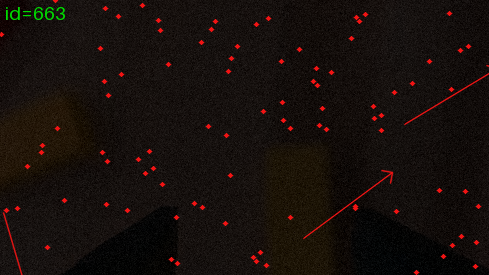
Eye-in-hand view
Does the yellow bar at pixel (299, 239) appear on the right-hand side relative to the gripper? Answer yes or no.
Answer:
yes
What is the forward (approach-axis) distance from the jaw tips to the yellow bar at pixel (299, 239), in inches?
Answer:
2.0 in
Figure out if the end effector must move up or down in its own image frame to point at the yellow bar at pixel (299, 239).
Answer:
down
